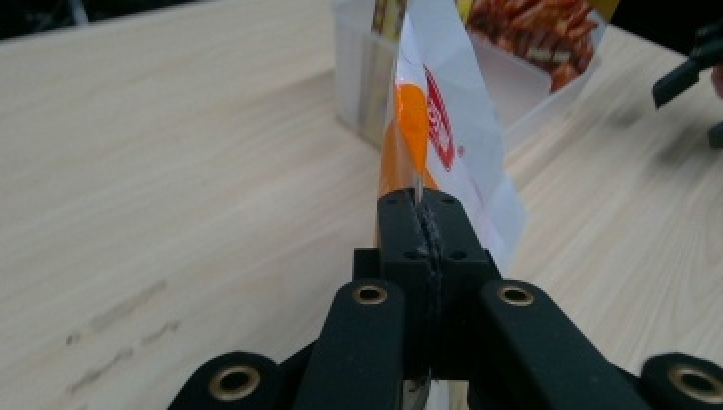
- Roughly how far is the spot at column 694, row 209 from the spot at column 696, row 217 in the actual scene?
- 0.4 inches
- what is distance of the spot at column 630, row 51 to the camera
- 20.9 inches
- I'm trying to figure out if the spot at column 108, row 275 or the spot at column 696, row 217 is closer to the camera. Which?
- The spot at column 108, row 275
- does the spot at column 346, row 51 exceed 20 inches in distance from the camera
- No
- What's the distance from my viewpoint to the spot at column 714, row 311?
- 10.4 inches
- How far away from the viewer does the spot at column 694, row 209 sit?
- 13.1 inches
- The spot at column 714, row 311 and the spot at column 346, row 51: distance?
- 11.5 inches
- Work out how far the spot at column 608, row 169 is from the camera's viewpoint.
- 13.9 inches
